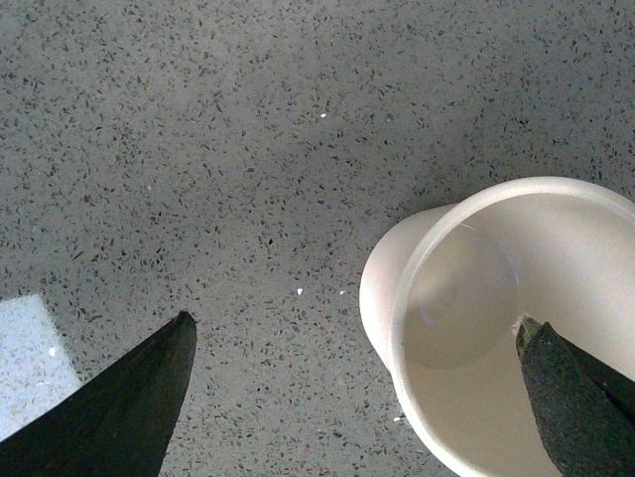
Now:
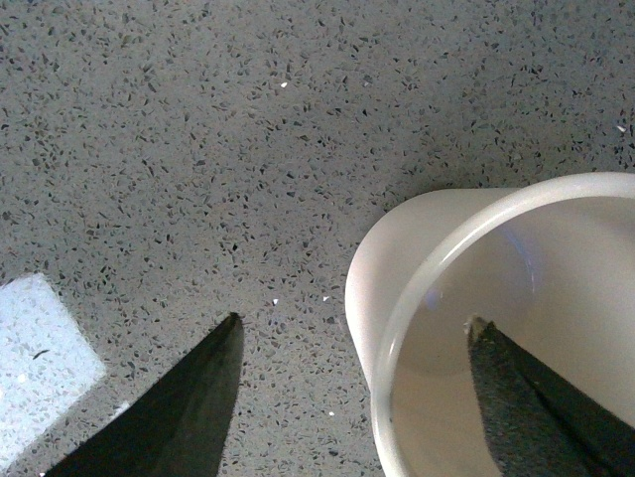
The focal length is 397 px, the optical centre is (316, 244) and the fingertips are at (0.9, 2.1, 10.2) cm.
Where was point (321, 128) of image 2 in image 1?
[350, 152]
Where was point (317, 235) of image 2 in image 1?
[340, 237]
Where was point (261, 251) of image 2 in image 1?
[292, 247]
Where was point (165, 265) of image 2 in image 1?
[210, 252]
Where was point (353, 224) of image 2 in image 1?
[370, 231]
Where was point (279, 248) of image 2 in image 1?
[307, 246]
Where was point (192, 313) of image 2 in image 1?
[228, 295]
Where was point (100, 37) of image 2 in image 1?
[184, 67]
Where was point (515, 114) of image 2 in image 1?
[506, 154]
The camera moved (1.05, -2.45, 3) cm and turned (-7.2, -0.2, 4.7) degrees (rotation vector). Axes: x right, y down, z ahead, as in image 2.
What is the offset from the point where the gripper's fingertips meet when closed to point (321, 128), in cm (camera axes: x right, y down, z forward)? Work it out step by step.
Same point in image 1: (350, 152)
Lens distortion: small
Corrected for the turn = (350, 152) rotated by (7.2, 0.2, -4.7) degrees = (343, 95)
Disparity in y = 95 - 128 = -33 px
Pixels from centre = 95 - 244 = -149 px
Depth = (focal length · move down - pixels from centre · move ahead) / disparity = (397 · (-2.45) - (-149) · 3) / (-33) = (-972.65 - (-447)) / (-33) = -525.65 / (-33) = 15.9 cm
Right of the camera = (x - centre x) · depth / focal length = (321 - 316) · 15.9 / 397 = 0.2 cm
Down from the camera = (y - centre y) · depth / focal length = (128 - 244) · 15.9 / 397 = -4.6 cm
Offset = (right, down, depth) - fingertips = (0.2, -4.6, 15.9) - (0.9, 2.1, 10.2) = (-0.7, -6.7, 5.7) cm
Would closing now pinch that exact spot? no
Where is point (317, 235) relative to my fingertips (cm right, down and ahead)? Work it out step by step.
Same point in image 1: (340, 237)
Lens distortion: small
Corrected for the turn = (340, 237) rotated by (7.2, 0.2, -4.7) degrees = (339, 185)
Disparity in y = 185 - 235 = -50 px
Pixels from centre = 185 - 244 = -59 px
Depth = (focal length · move down - pixels from centre · move ahead) / disparity = (397 · (-2.45) - (-59) · 3) / (-50) = (-972.65 - (-177)) / (-50) = -795.65 / (-50) = 15.9 cm
Right of the camera = (x - centre x) · depth / focal length = (317 - 316) · 15.9 / 397 = 0.0 cm
Down from the camera = (y - centre y) · depth / focal length = (235 - 244) · 15.9 / 397 = -0.4 cm
Offset = (right, down, depth) - fingertips = (0.0, -0.4, 15.9) - (0.9, 2.1, 10.2) = (-0.9, -2.5, 5.7) cm
Would closing now pinch that exact spot? no
